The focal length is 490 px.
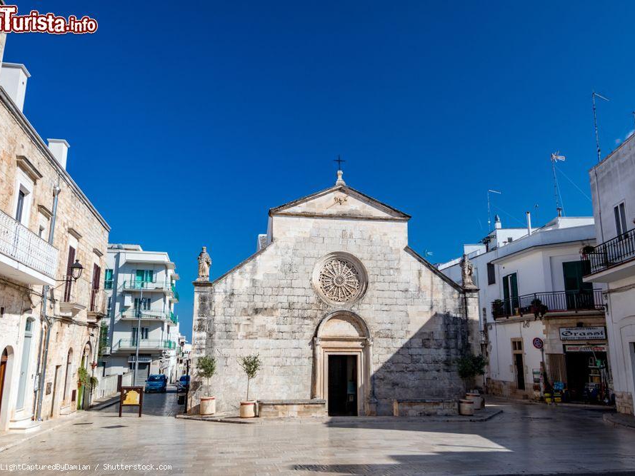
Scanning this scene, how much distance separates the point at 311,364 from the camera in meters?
17.8

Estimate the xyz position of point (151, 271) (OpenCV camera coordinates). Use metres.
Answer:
(-13.44, 2.72, 39.62)

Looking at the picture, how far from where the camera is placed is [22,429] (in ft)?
40.4

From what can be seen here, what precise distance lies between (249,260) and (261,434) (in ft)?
22.5

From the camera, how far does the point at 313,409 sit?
16360 millimetres

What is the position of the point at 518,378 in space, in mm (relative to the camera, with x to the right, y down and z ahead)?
(9993, 6985, 24625)

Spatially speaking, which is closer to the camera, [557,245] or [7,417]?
[7,417]

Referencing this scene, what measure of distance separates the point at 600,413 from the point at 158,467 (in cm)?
1628

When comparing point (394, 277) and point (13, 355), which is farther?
point (394, 277)

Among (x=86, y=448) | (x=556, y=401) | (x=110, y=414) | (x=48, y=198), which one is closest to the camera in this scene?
(x=86, y=448)

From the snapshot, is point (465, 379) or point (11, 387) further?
point (465, 379)

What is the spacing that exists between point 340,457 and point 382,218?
11.2 meters

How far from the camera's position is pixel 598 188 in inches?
689

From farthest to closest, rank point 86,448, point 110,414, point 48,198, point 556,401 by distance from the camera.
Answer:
point 556,401
point 110,414
point 48,198
point 86,448

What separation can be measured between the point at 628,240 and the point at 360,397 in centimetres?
1018

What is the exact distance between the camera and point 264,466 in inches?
352

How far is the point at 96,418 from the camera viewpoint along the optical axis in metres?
16.4

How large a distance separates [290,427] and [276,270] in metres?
5.84

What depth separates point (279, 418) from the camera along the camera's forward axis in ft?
52.4

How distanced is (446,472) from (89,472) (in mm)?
6175

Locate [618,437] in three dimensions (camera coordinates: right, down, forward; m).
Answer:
(7.62, 5.04, 12.59)

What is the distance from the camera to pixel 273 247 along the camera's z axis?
18.6 m

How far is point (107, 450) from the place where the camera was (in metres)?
10.4
